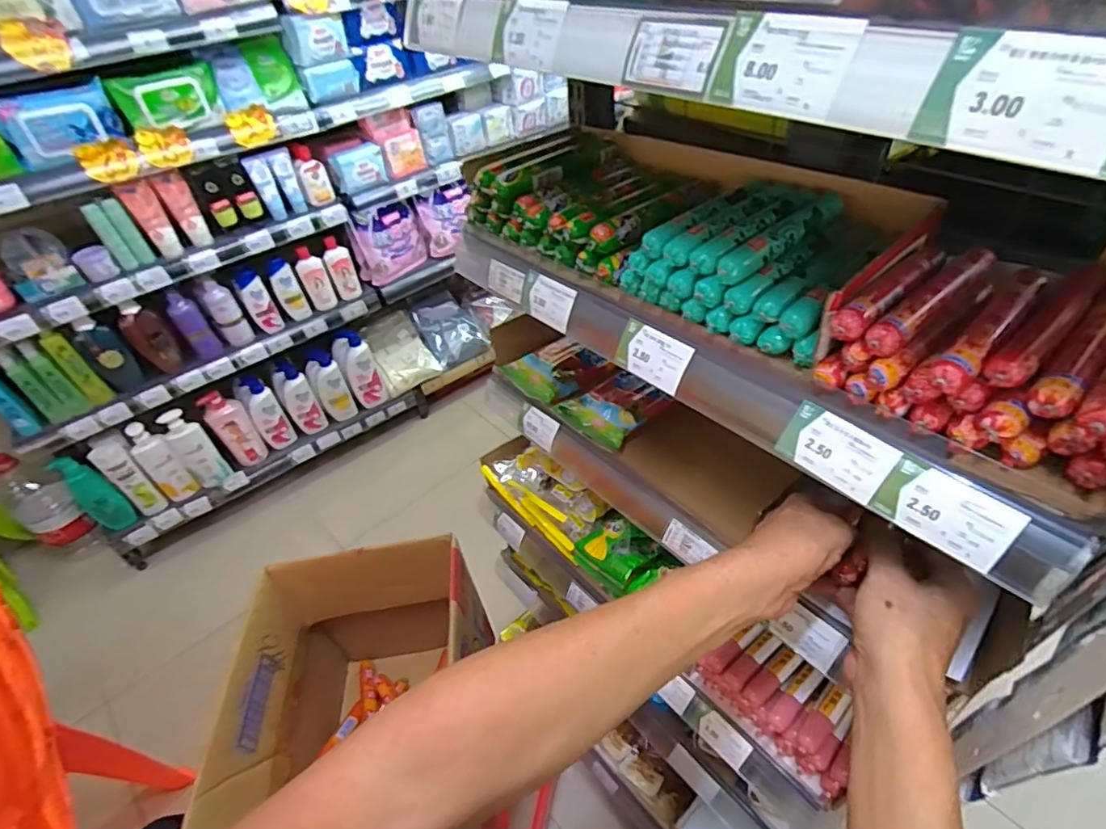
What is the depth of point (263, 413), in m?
1.411
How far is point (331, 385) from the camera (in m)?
1.564
